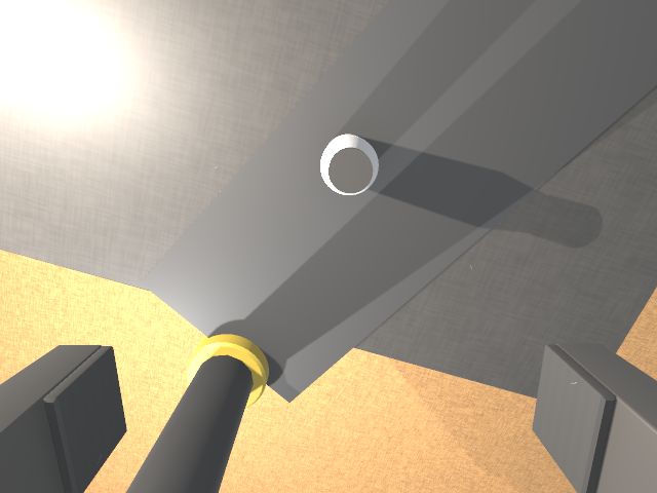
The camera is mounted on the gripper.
(1) Depth of the spot at pixel (107, 3) from the viewer (cm)?
Solution: Roughly 33.2 centimetres from the viewpoint.
(2) Looking at this photo, is the bottle at (349, 164) or the spot at pixel (641, 20) farther from where the picture was taken?
Solution: The spot at pixel (641, 20) is further.
(3) The spot at pixel (27, 163) is further than the spot at pixel (567, 14) by how much (cm)?
Solution: 5.4 centimetres farther.
(4) Which is more close to camera, the spot at pixel (457, 454) or the spot at pixel (352, 115)?
Solution: The spot at pixel (352, 115) is in front.
(5) In this photo, does the spot at pixel (455, 216) lie less than 50 centimetres from the point the shot was taken from? Yes or no?
Solution: Yes
(6) How far is the spot at pixel (455, 216) away from the bottle at (349, 164) (cm)?
Solution: Looks like 16.9 centimetres.
